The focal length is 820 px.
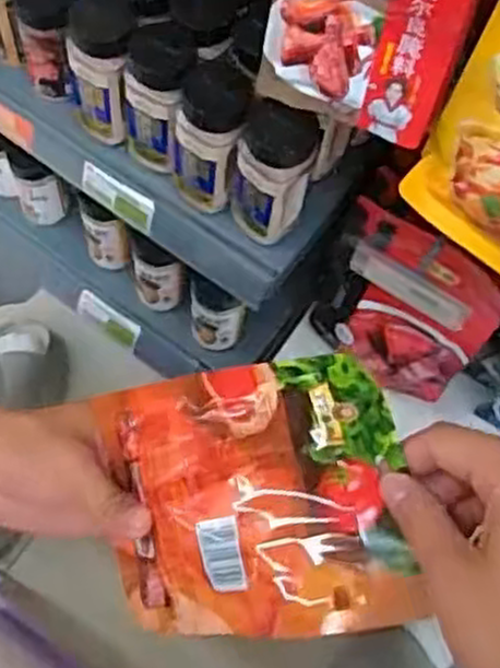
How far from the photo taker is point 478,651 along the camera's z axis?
1.023 feet

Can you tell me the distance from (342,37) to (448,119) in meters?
0.099

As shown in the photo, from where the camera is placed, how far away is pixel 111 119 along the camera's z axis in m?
0.726

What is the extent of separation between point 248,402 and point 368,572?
0.091 m

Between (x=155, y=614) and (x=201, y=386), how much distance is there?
0.415 feet

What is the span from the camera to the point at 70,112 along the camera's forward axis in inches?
29.56

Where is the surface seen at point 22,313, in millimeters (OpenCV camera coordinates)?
(-293, -29, 1060)

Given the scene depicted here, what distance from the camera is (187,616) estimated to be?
43.5 cm

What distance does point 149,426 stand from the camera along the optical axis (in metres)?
0.433

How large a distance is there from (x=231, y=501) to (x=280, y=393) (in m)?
0.058

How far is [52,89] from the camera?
751 millimetres

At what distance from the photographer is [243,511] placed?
1.339 ft

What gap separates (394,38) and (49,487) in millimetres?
338

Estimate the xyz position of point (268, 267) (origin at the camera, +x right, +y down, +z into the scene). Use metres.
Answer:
(0.016, -0.060, 0.729)

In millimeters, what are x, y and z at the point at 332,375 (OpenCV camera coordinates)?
(37, 17, 378)

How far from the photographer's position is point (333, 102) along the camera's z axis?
555 mm

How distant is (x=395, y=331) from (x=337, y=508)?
1.486 ft

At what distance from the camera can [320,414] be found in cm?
38.9
